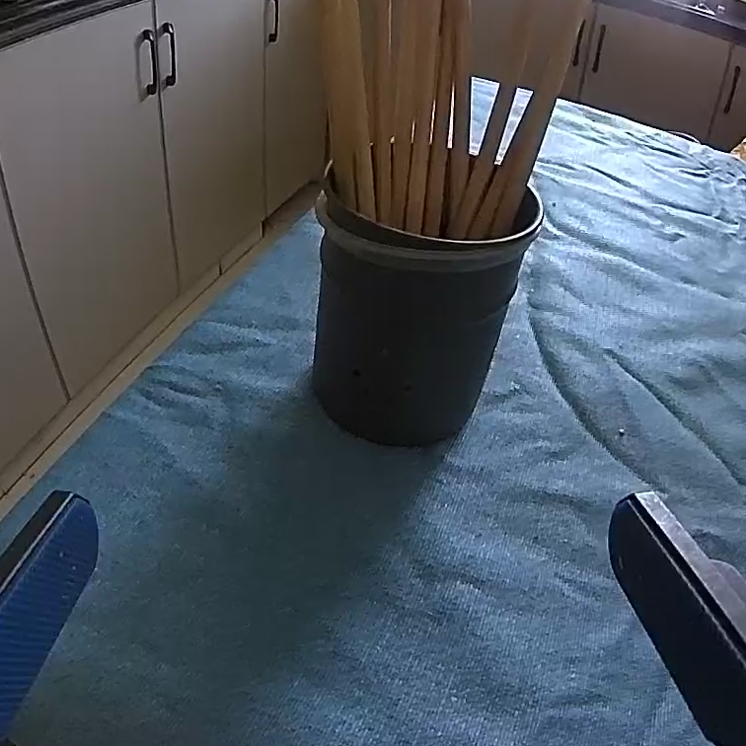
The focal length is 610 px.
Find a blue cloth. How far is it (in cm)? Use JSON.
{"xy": [368, 687], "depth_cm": 16.5}
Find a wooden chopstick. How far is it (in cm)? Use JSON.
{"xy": [488, 148], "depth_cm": 23.2}
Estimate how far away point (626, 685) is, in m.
0.164
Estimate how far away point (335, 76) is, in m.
0.201
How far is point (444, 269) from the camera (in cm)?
19.0
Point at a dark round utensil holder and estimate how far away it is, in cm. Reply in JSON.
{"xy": [411, 313], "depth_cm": 20.3}
